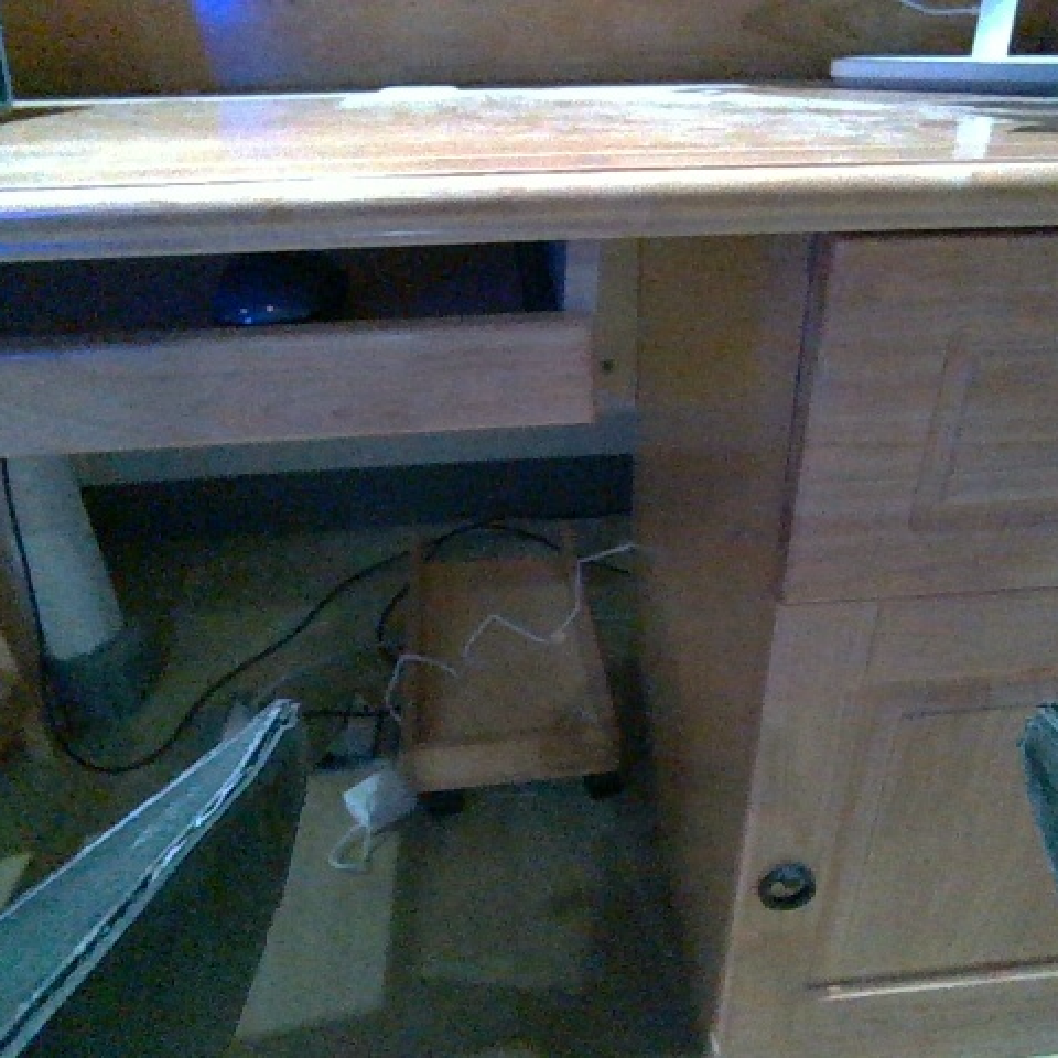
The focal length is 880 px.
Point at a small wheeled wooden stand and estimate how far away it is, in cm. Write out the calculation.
Pixel: (508, 673)
Edge pixels: (407, 688), (602, 673)
Span in the image = √((602 - 407)² + (688 - 673)²) = 196 px
Real span ≈ 24.3 cm
Depth = focal length × real span / span in the image = 880 × 24.3 / 196 = 109.1 cm
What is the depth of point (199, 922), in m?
0.078
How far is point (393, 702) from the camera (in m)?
1.194
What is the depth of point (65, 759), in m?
1.156
